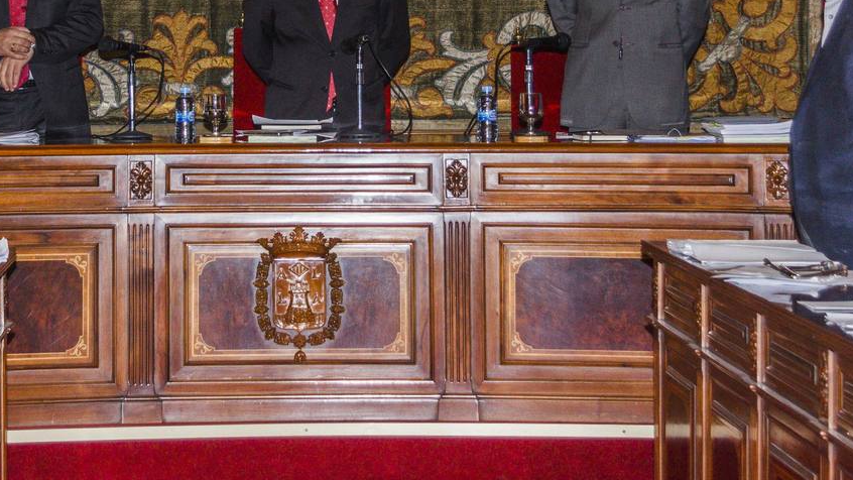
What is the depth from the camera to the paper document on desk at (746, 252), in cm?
315.6
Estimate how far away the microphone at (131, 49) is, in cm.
451.0
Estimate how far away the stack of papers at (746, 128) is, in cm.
431.6
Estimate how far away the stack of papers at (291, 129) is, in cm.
449.6
